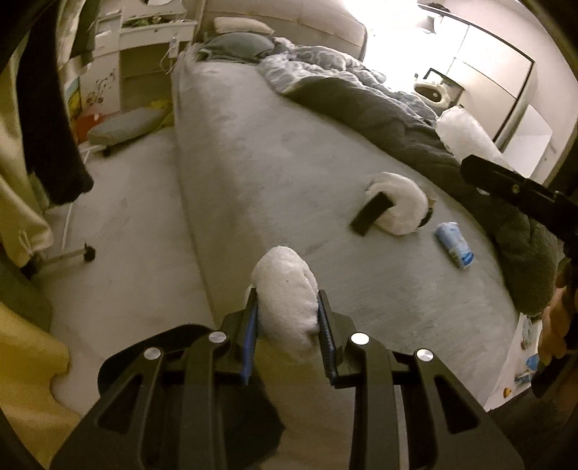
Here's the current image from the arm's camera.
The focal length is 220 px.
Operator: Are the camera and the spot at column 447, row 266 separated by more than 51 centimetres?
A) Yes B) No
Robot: B
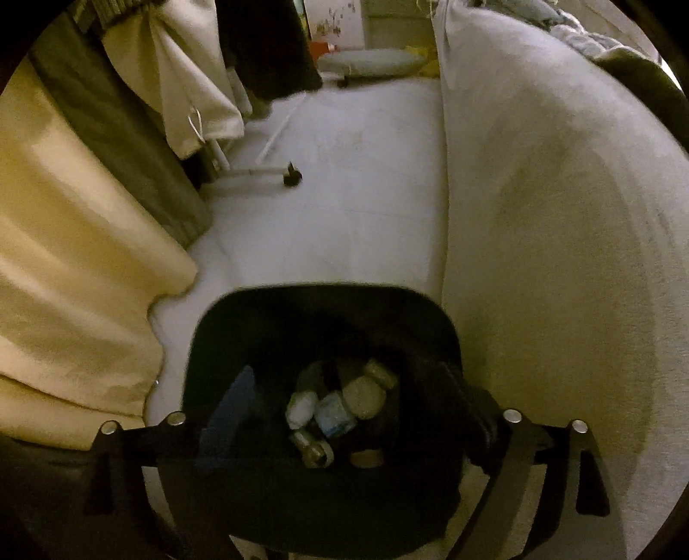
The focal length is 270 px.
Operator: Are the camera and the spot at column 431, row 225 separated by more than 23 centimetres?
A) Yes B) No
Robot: A
